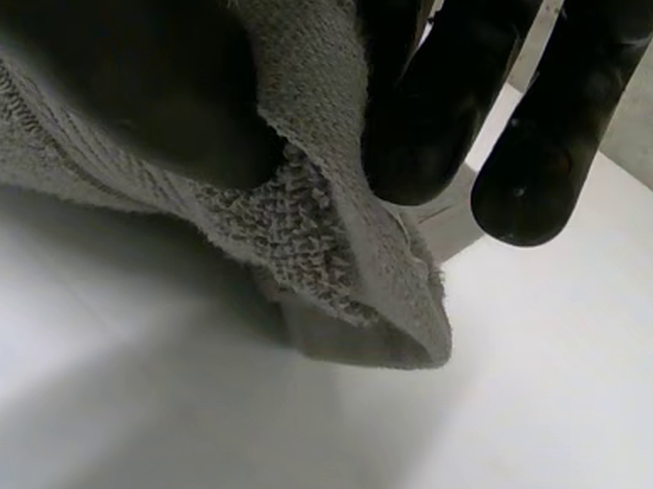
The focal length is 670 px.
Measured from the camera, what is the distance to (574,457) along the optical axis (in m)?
0.26

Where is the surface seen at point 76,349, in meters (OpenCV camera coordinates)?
(-0.068, 0.029, 0.180)

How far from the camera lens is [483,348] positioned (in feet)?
0.94

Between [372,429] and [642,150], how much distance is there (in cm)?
49.8

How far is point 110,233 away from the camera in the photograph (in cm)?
21.4

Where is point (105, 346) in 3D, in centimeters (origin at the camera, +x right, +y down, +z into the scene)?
(-6.2, 2.9, 18.5)

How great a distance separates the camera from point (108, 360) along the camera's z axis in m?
0.18

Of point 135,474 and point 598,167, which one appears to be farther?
point 598,167

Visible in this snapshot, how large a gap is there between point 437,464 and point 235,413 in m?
0.07

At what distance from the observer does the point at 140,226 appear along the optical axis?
22.2 centimetres

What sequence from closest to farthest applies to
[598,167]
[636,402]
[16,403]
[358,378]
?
[16,403], [358,378], [636,402], [598,167]

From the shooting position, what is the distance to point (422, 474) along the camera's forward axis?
212mm

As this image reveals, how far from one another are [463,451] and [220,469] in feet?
0.31

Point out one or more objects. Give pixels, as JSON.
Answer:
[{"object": "towel", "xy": [324, 203]}]

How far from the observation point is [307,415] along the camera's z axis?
0.664 feet

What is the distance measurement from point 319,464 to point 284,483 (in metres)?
0.01

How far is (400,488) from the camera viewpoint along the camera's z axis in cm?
20.4
